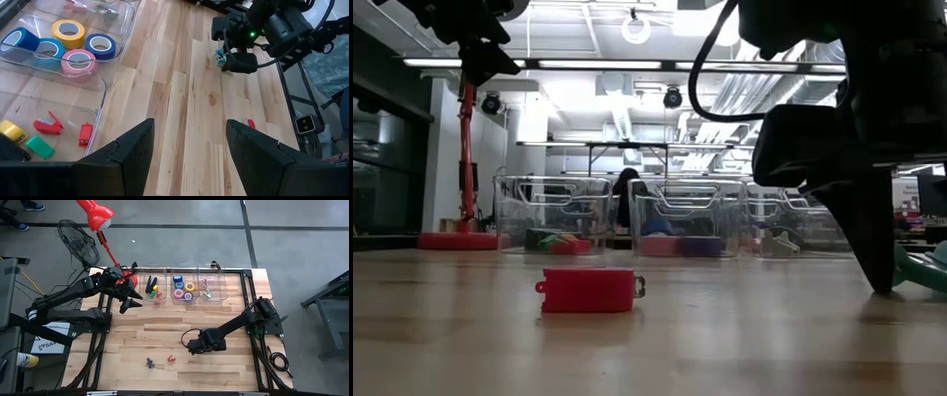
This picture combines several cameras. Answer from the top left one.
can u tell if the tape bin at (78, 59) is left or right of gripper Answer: Relative to my fingers, the tape bin at (78, 59) is on my left.
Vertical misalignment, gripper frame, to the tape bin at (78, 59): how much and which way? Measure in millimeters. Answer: In the end effector frame, the vertical misalignment between the approach axis and the tape bin at (78, 59) is 11 mm up.
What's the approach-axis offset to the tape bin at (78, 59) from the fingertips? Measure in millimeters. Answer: In the pointing direction, the distance still to close between the jaws and the tape bin at (78, 59) is 262 mm.
